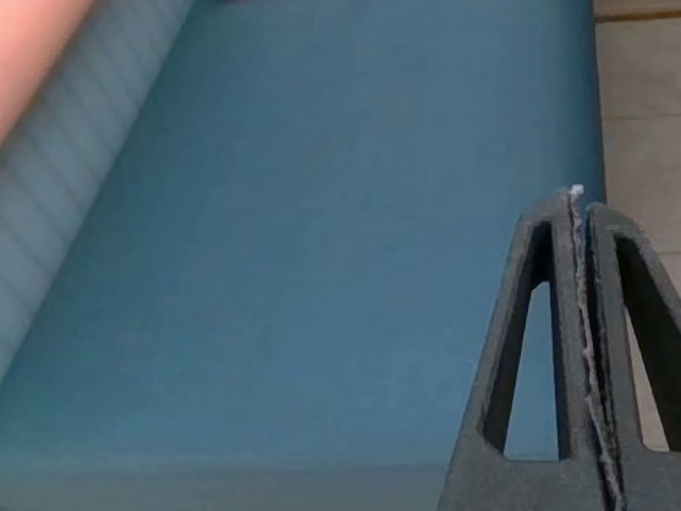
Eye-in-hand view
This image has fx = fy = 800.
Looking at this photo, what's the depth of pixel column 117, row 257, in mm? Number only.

804

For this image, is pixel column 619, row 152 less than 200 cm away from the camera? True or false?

True

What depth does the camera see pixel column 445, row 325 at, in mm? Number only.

648

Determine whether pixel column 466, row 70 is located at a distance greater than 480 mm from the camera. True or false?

True

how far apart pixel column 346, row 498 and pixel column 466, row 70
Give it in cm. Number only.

46.3

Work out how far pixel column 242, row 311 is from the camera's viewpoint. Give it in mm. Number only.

715

